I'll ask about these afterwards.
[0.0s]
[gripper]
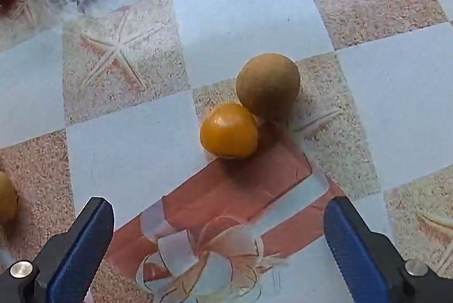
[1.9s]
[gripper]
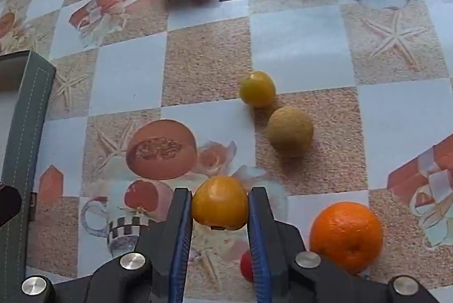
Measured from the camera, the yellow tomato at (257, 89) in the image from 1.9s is 7.5 inches away.
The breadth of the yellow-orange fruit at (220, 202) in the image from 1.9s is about 0.8 inches.
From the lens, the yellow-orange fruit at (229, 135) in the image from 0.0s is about 4.6 inches away.
